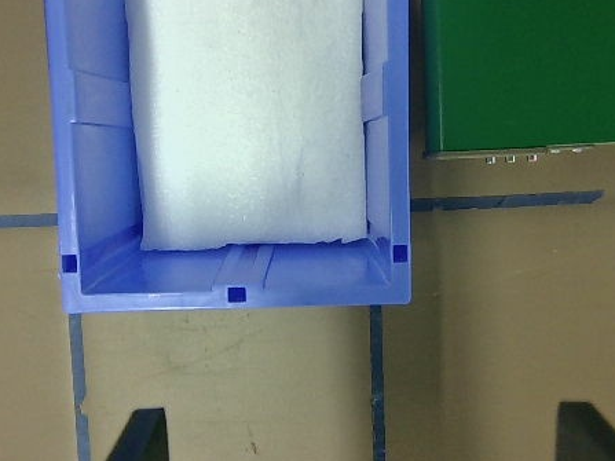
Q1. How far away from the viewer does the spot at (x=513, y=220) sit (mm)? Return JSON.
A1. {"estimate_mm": 512}

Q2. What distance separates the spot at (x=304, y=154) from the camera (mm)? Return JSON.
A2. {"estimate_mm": 467}

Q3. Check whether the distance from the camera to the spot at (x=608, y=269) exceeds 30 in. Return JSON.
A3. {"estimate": false}

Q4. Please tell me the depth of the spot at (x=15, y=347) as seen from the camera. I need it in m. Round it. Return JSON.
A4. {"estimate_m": 0.52}

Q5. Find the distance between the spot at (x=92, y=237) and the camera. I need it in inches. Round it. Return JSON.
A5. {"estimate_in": 15}

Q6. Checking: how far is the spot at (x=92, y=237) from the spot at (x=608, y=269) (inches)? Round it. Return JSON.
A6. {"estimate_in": 16}

